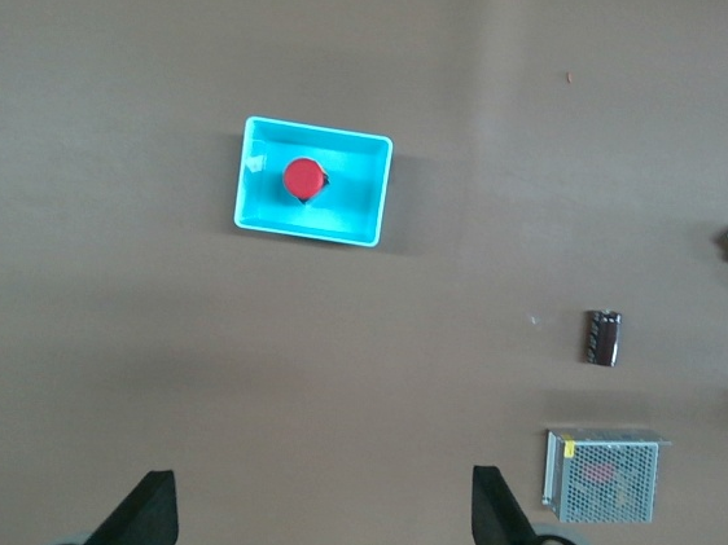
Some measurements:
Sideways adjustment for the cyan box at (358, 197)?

Right: 9 millimeters

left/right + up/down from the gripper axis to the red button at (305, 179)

Left: 42 millimeters; up: 141 millimeters

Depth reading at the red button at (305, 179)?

About 484 millimeters

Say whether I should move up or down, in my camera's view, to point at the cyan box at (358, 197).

Up

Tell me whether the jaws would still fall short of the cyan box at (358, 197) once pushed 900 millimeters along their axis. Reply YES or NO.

NO

